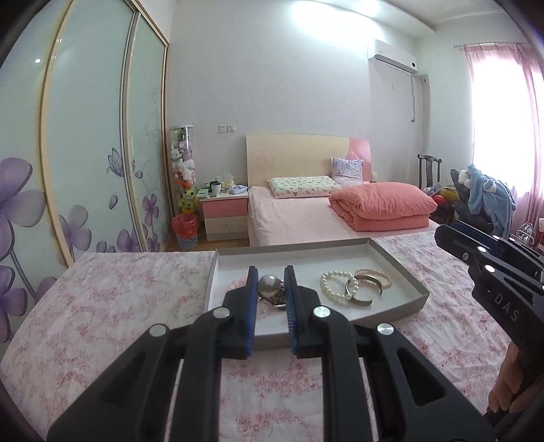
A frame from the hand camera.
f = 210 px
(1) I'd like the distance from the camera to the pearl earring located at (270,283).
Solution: 0.4 ft.
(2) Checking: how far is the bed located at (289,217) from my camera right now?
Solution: 4.7 ft.
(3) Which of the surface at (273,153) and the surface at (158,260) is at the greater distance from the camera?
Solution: The surface at (273,153).
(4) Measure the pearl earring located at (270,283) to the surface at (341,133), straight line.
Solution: 8.2 ft.
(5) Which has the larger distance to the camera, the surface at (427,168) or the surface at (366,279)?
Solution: The surface at (427,168).
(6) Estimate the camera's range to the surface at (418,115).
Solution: 7.3 ft.
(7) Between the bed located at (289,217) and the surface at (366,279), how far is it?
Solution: 3.7 ft.
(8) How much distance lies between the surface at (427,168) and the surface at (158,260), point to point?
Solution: 9.4 ft.
